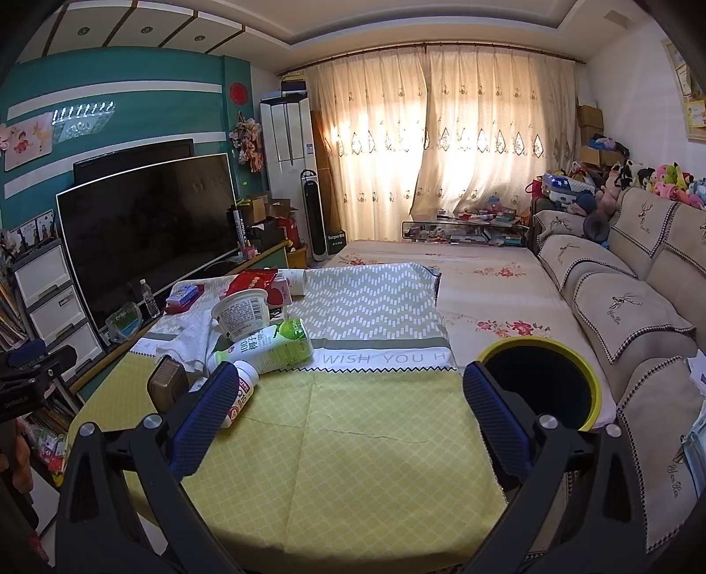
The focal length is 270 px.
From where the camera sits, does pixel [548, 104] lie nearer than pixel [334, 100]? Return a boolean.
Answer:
True
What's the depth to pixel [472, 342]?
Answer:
112 cm
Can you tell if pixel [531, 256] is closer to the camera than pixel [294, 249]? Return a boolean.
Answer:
True
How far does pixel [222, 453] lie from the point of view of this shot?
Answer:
23 cm
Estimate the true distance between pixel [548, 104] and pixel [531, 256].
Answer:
165 cm
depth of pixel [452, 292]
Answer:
157 cm
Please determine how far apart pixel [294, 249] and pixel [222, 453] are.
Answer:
241 cm
